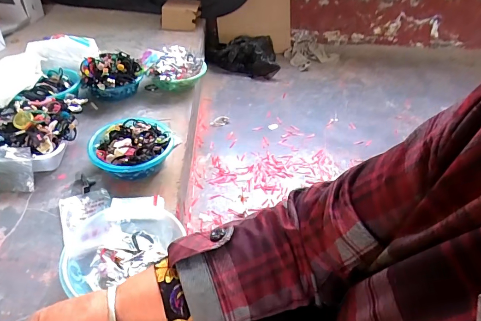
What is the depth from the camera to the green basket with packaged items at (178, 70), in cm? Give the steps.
Edges: (142, 64), (206, 64)
Real span parallel to the image plane ~ 24.8 cm
Span in the image = 206 - 142 = 64 px
Focal length ~ 340 px
Distance from the camera = focal length * real span / span in the image = 340 * 24.8 / 64 = 131.8 cm
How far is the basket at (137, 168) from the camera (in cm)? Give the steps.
Edges: (87, 147), (174, 147)
Real span parallel to the image plane ~ 24.1 cm
Span in the image = 174 - 87 = 87 px
Distance from the camera = focal length * real span / span in the image = 340 * 24.1 / 87 = 94.2 cm
